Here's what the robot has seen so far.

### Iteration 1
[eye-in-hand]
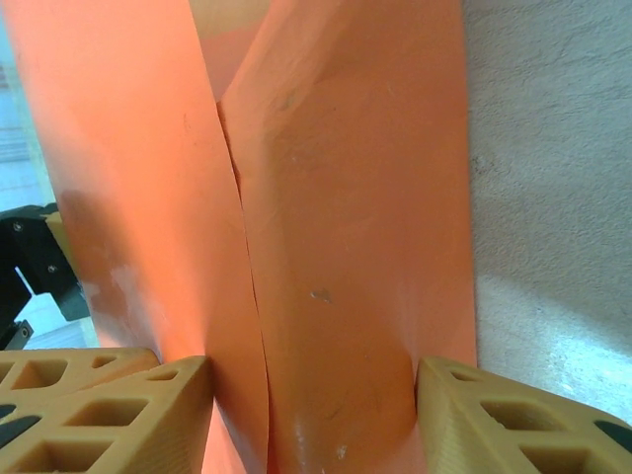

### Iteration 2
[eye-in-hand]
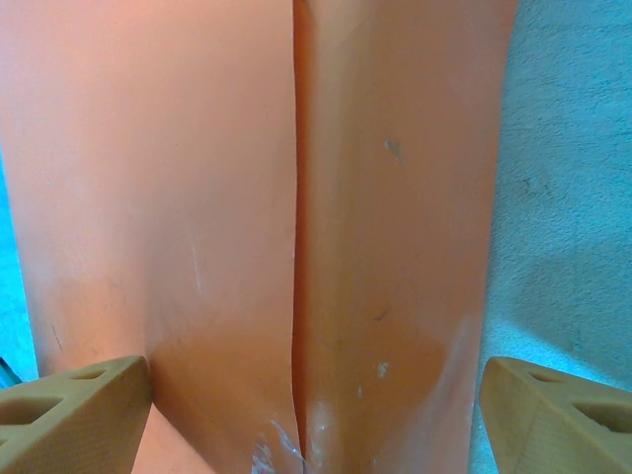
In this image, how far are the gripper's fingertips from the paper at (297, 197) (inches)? 1.9 inches
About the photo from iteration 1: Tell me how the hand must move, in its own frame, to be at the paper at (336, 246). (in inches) right 0.1 inches, up 1.4 inches, back 0.0 inches
